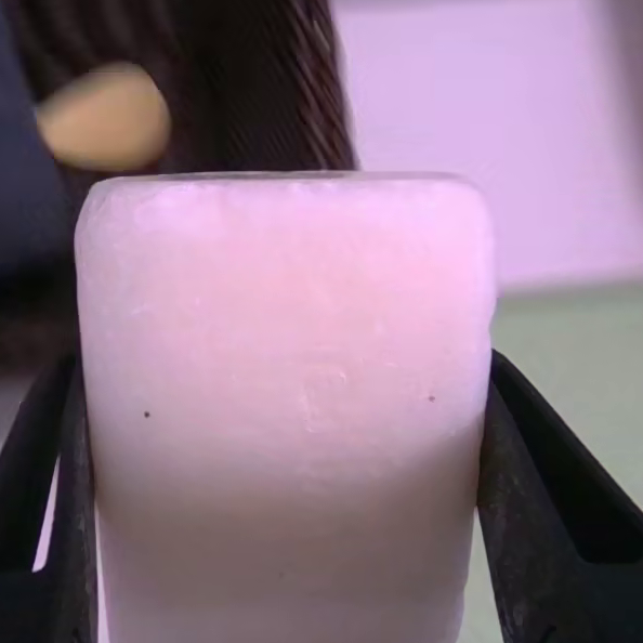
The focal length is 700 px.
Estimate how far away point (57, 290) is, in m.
0.323
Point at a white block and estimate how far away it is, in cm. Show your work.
Pixel: (287, 292)
Edges: (91, 439), (481, 425)
Size in the image = sqrt((481 - 91)^2 + (439 - 425)^2) = 390 px
Physical size: about 6.3 cm
Depth = focal length * physical size / size in the image = 700 * 6.3 / 390 = 11.3 cm
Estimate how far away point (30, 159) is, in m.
0.290
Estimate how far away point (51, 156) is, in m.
0.291
